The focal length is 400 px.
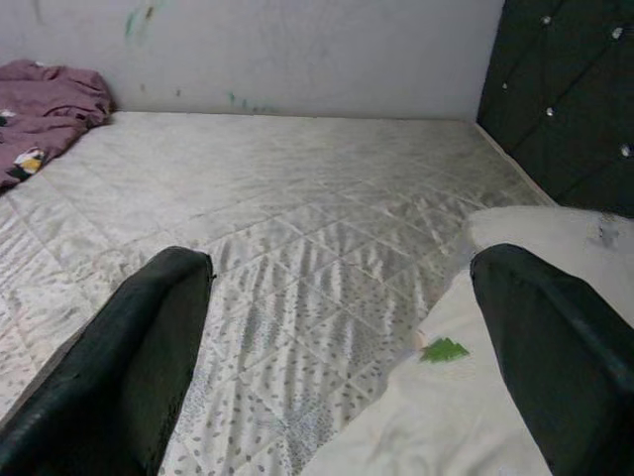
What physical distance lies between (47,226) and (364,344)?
2.152 feet

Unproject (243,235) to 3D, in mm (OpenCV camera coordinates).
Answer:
(-137, -1, 769)

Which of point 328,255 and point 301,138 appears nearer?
point 328,255

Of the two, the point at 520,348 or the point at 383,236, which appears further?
the point at 383,236

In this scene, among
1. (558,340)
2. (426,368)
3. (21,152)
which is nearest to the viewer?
(558,340)

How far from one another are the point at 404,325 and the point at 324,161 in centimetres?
56.8

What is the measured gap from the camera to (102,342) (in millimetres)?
62

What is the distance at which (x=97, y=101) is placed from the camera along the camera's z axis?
1.238 m

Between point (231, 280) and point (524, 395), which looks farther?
point (231, 280)

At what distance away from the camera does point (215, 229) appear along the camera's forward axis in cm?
78.3

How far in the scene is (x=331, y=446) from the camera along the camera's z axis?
0.385 m

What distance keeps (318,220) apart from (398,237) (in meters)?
0.163

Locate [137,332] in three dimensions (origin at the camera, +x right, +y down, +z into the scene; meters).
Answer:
(-0.029, 0.016, 0.065)

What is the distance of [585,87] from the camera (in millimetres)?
800

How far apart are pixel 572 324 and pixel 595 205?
86.2 cm

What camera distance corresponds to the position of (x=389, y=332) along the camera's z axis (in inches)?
22.90

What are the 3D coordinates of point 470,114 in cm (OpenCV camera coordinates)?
(50.8, -39.8, 131.2)

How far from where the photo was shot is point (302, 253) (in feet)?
2.383

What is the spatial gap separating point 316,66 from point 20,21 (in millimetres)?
895

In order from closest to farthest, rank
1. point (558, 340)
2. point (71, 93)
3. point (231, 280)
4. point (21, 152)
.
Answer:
point (558, 340) < point (231, 280) < point (21, 152) < point (71, 93)

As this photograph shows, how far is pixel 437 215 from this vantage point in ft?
2.752

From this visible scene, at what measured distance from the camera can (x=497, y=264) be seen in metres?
0.092
